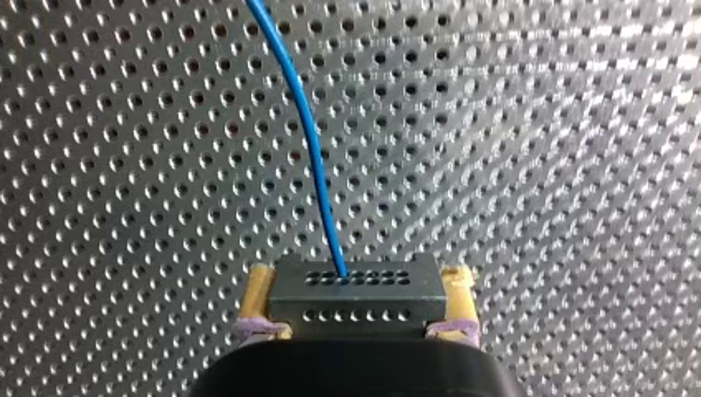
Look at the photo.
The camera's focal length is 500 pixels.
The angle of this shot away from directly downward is 19°.
